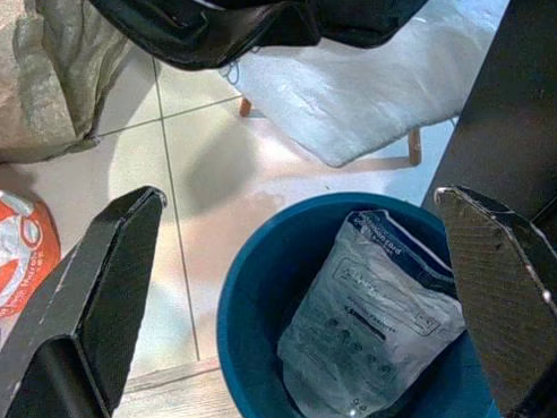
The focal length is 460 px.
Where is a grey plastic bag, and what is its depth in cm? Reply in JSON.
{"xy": [371, 307], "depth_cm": 61.4}
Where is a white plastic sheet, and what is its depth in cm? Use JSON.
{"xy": [377, 99], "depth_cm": 61.1}
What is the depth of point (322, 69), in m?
0.60
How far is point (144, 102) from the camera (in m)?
1.03
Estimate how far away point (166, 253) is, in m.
0.85
